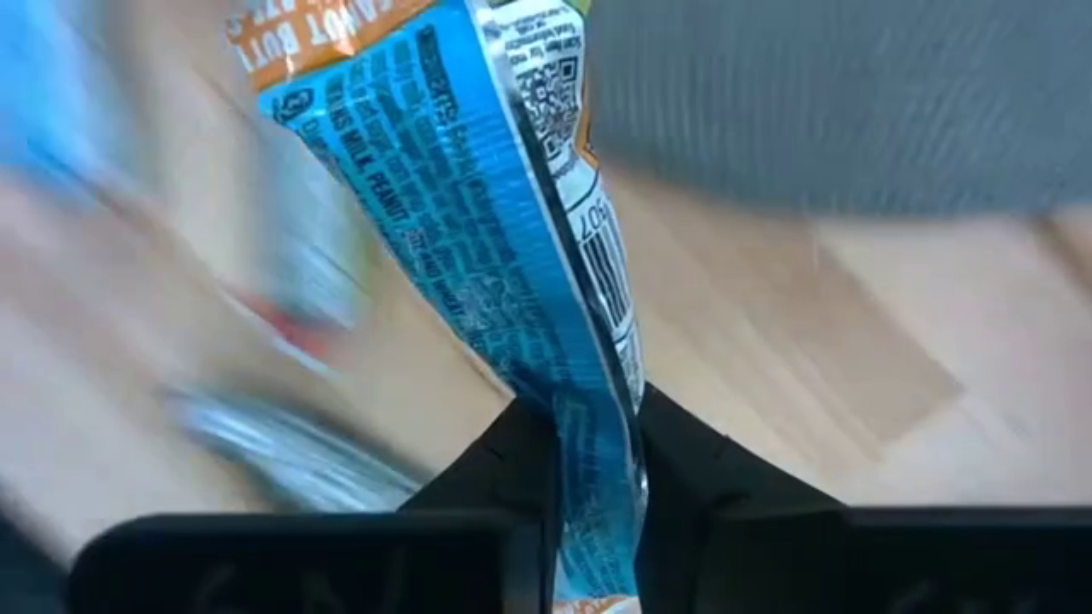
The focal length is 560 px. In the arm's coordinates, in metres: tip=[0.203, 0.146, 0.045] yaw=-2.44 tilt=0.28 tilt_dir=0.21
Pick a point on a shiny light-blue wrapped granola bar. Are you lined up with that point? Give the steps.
Shiny light-blue wrapped granola bar: at (495, 239)
Spot straight below the gripper: (598, 400)
Offset right in the image ≈ -0.009 m
Offset up in the image ≈ 0.035 m
Image right, in the arm's axes = (cos(yaw), sin(yaw)) = (cos(-2.44), sin(-2.44)) = (-0.764, -0.645)
Image up, in the arm's axes = (-sin(yaw), cos(yaw)) = (0.645, -0.764)
Move = offset right · image right + offset up · image up = -0.009 · (-0.764, -0.645) + 0.035 · (0.645, -0.764) = (0.029, -0.021) m
New position = tip + move = (0.203, 0.146) + (0.029, -0.021) = (0.232, 0.125) m
Distance to move = √(0.029² + (-0.021)²) = 0.036 m
Lined up (within 0.02 m)? 0.036 ≥ 0.02, so no
